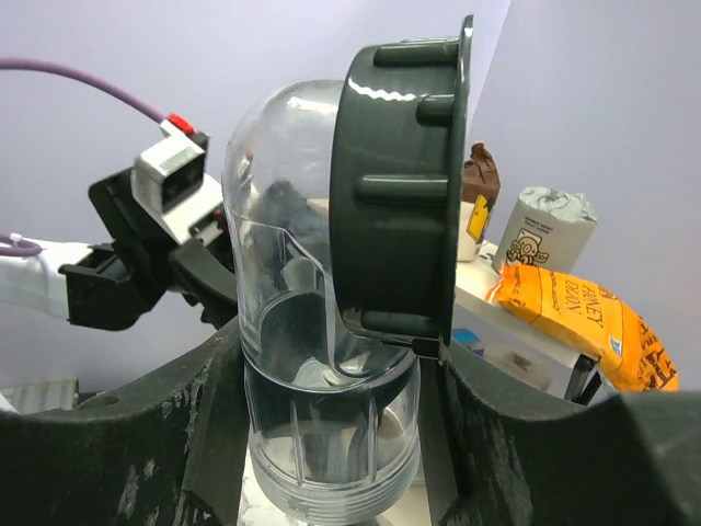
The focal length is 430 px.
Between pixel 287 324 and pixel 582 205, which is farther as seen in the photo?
pixel 582 205

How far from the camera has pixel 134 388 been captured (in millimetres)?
84

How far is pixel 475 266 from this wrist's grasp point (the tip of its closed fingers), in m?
0.51

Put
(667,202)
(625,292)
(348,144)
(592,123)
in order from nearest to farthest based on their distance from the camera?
1. (348,144)
2. (667,202)
3. (625,292)
4. (592,123)

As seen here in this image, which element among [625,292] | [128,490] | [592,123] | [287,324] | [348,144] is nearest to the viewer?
[128,490]

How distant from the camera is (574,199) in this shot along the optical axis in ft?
1.87

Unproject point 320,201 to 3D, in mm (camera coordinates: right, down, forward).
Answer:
(-7, -14, 91)

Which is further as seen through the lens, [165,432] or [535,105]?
[535,105]

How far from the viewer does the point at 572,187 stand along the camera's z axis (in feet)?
2.51

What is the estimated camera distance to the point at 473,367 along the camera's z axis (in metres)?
0.09

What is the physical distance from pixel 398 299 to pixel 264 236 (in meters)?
0.04

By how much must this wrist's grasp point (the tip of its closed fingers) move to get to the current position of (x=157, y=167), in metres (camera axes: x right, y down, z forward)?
(-0.115, -0.080, 0.115)

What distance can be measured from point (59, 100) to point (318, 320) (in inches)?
27.24

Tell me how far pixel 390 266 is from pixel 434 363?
1.32 inches

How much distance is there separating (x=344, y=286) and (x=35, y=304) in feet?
1.34

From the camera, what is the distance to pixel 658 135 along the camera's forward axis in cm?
63.5

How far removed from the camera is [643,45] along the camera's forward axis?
649 mm

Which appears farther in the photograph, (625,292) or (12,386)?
(12,386)

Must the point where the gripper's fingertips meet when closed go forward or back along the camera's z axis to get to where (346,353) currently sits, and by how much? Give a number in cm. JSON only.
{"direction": "back", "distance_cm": 4.3}

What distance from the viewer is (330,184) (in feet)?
0.28

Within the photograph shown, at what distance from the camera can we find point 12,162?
24.02 inches

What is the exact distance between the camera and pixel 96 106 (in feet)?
2.05

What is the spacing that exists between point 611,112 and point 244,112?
1.987 feet

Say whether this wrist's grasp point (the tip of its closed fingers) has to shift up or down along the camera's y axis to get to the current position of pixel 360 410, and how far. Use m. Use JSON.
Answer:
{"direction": "down", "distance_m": 0.019}

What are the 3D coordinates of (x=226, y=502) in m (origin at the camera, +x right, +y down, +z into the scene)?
(-0.031, 0.058, 0.105)

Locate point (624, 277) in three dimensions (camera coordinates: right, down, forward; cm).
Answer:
(43.5, 2.0, 68.3)

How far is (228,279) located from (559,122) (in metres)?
0.73
